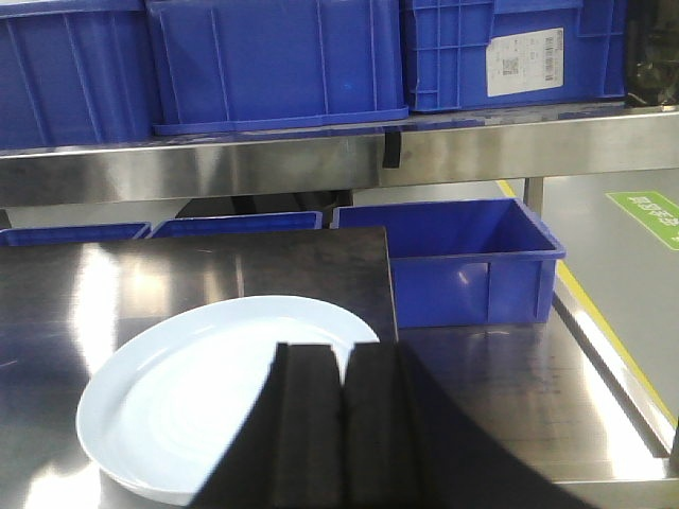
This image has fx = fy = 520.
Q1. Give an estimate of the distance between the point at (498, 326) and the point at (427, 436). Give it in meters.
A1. Estimated: 1.001 meters.

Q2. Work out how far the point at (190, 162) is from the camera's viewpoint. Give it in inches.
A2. Depth: 22.3 inches.

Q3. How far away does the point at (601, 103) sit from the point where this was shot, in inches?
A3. Depth: 28.0 inches.

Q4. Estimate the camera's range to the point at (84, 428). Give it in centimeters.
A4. It's 29.7 centimeters away.

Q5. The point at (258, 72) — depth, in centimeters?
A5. I'd estimate 71.2 centimeters.

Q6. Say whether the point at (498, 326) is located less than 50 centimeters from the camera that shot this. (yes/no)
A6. No.

